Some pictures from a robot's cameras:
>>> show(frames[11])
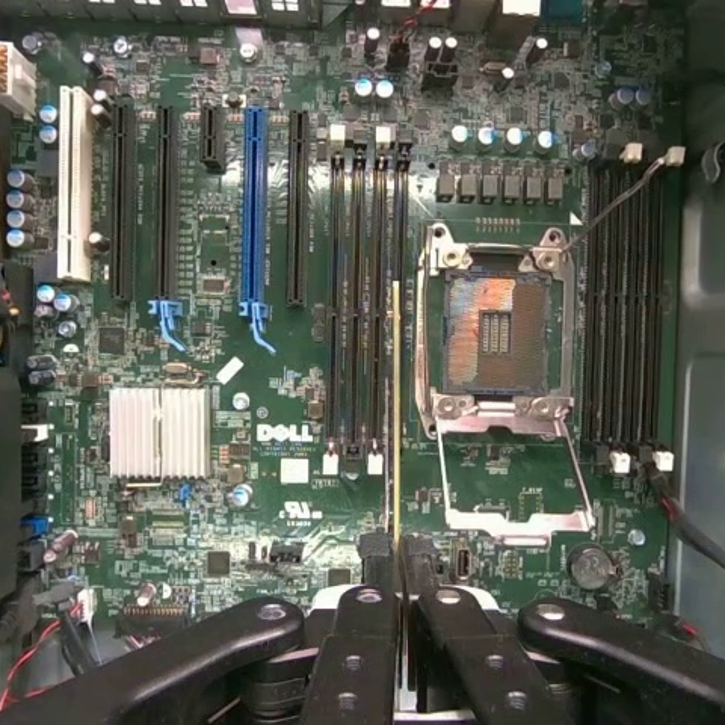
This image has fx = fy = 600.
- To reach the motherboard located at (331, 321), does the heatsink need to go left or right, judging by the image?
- right
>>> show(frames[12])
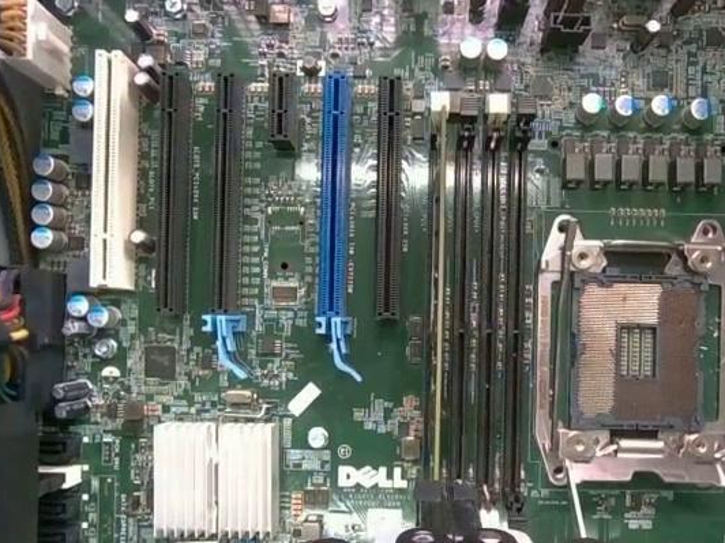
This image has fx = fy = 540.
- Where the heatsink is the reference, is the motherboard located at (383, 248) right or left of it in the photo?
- right
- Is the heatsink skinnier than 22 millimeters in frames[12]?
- no
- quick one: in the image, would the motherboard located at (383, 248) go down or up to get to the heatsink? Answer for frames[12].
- down
